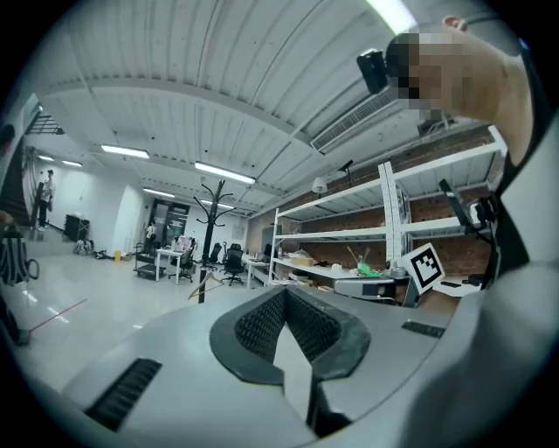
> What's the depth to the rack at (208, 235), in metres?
0.995 m.
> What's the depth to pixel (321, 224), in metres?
2.372 m.
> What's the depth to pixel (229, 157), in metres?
2.516 m.
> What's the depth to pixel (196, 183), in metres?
3.831 m.
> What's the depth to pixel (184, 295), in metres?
2.187 m.
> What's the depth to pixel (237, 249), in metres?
4.060 m.
